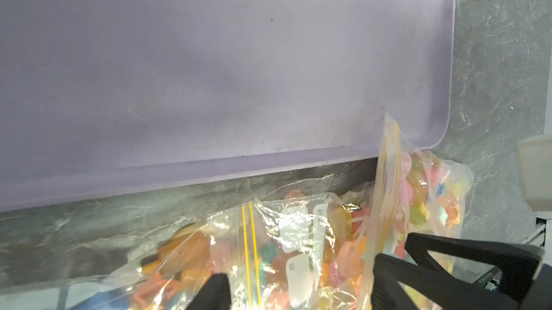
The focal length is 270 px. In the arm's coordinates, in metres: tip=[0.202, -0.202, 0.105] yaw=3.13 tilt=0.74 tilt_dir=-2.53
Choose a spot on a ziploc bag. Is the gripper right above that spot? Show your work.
Ziploc bag: pixel (423, 185)
Where the gripper would land: (220, 226)
Offset right in the image ≈ 0.196 m
Offset up in the image ≈ -0.007 m, after correcting for the viewing angle (in raw pixels, the point is above the landing spot)
Image right, in the arm's axes = (cos(yaw), sin(yaw)) = (cos(3.13), sin(3.13)) = (-1.000, 0.012)
Image up, in the arm's axes = (-sin(yaw), cos(yaw)) = (-0.012, -1.000)
Move = offset right · image right + offset up · image up = 0.196 · (-1.000, 0.012) + (-0.007) · (-0.012, -1.000) = (-0.196, 0.009) m
Goal = tip + move = (0.202, -0.202) + (-0.196, 0.009) = (0.006, -0.193) m
Distance to move = √((-0.196)² + 0.009²) = 0.196 m
Lined up (within 0.02 m)? 0.196 ≥ 0.02, so no
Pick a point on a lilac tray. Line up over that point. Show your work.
Lilac tray: pixel (141, 41)
Where the gripper would land: (220, 226)
Offset right in the image ≈ -0.032 m
Offset up in the image ≈ 0.092 m
Image right, in the arm's axes = (cos(yaw), sin(yaw)) = (cos(3.13), sin(3.13)) = (-1.000, 0.012)
Image up, in the arm's axes = (-sin(yaw), cos(yaw)) = (-0.012, -1.000)
Move = offset right · image right + offset up · image up = -0.032 · (-1.000, 0.012) + 0.092 · (-0.012, -1.000) = (0.031, -0.092) m
Goal = tip + move = (0.202, -0.202) + (0.031, -0.092) = (0.233, -0.294) m
Distance to move = √(0.031² + (-0.092)²) = 0.097 m
Lined up already (within 0.02 m)? 0.097 ≥ 0.02, so no
